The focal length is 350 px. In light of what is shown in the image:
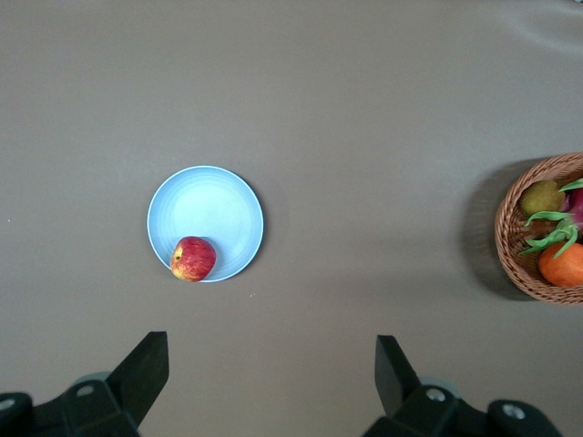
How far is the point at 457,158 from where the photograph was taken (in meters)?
0.611

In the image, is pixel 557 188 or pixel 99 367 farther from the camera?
pixel 99 367

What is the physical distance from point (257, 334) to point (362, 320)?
0.625 ft

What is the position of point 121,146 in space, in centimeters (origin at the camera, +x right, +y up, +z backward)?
(-30.3, 13.4, -61.7)

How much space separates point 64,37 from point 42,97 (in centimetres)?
11.0

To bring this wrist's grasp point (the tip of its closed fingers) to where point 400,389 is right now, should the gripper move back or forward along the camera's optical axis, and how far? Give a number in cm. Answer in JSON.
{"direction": "back", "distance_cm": 4.9}

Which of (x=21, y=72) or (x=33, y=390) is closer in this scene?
(x=21, y=72)

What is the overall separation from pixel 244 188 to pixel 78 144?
306 mm

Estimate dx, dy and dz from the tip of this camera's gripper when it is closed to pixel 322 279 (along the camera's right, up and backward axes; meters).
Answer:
(0.059, -0.040, -0.464)

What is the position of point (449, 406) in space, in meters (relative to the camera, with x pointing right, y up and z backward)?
(0.044, -0.052, -0.100)

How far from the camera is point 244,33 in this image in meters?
0.601

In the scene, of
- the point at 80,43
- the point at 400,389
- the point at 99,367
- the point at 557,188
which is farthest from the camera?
the point at 99,367

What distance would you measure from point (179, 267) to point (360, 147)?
0.363 metres

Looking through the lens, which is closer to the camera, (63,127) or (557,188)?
(557,188)

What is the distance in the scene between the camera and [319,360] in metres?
0.639

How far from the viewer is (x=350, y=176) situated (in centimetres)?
61.6

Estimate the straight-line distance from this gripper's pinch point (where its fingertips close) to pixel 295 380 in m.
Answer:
0.529

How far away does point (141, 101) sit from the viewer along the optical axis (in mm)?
611

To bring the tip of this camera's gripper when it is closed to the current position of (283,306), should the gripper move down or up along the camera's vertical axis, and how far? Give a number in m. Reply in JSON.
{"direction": "down", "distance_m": 0.088}

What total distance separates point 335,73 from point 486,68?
260 millimetres

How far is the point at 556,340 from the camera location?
2.064ft

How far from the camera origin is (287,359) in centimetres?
64.0

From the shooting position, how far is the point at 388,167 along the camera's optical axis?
614 millimetres

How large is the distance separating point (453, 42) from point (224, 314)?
0.620 metres

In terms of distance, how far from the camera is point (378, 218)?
62.0 cm

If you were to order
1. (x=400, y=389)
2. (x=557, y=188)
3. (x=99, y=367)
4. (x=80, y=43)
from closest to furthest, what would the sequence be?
(x=400, y=389) → (x=557, y=188) → (x=80, y=43) → (x=99, y=367)

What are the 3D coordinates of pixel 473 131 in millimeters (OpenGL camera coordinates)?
(310, 157, -608)
